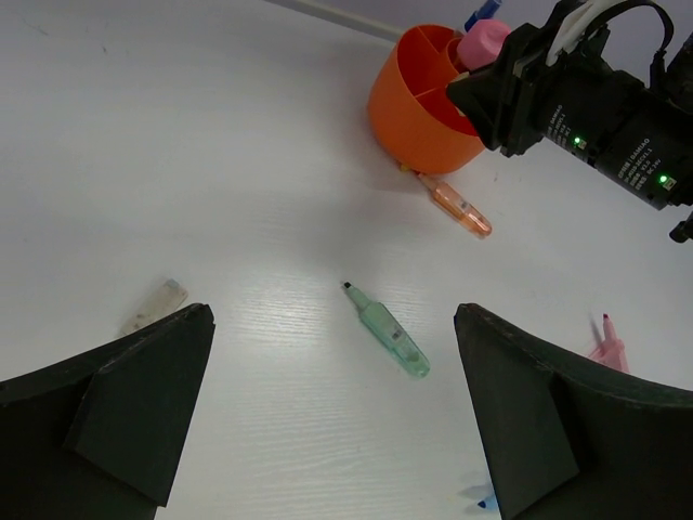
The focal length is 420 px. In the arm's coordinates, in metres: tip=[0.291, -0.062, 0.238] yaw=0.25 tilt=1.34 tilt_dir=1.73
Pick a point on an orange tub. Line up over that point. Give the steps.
Orange tub: pixel (419, 127)
Where the gripper would land: (239, 395)
Offset right in the picture ~ 0.136 m
Offset up in the picture ~ 0.252 m
Picture right, in the arm's axes = (cos(yaw), sin(yaw)) = (cos(0.25), sin(0.25)) = (0.969, 0.247)
Picture up, in the arm's axes = (-sin(yaw), cos(yaw)) = (-0.247, 0.969)
Move = offset right * picture right + offset up * picture up = 0.136 * (0.969, 0.247) + 0.252 * (-0.247, 0.969) = (0.070, 0.278) m
Goal = tip + move = (0.291, -0.062) + (0.070, 0.278) = (0.361, 0.216) m
Distance to move = sqrt(0.070**2 + 0.278**2) = 0.287 m
Lined up before moving (within 0.02 m)? 0.287 >= 0.02, so no
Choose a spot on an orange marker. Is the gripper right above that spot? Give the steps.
Orange marker: pixel (444, 194)
Where the gripper would land: (239, 395)
Offset right in the picture ~ 0.205 m
Offset up in the picture ~ 0.232 m
Picture right, in the arm's axes = (cos(yaw), sin(yaw)) = (cos(0.25), sin(0.25)) = (0.969, 0.247)
Picture up, in the arm's axes = (-sin(yaw), cos(yaw)) = (-0.247, 0.969)
Move = offset right * picture right + offset up * picture up = 0.205 * (0.969, 0.247) + 0.232 * (-0.247, 0.969) = (0.141, 0.275) m
Goal = tip + move = (0.291, -0.062) + (0.141, 0.275) = (0.432, 0.213) m
Distance to move = sqrt(0.141**2 + 0.275**2) = 0.309 m
Lined up (within 0.02 m)? 0.309 >= 0.02, so no
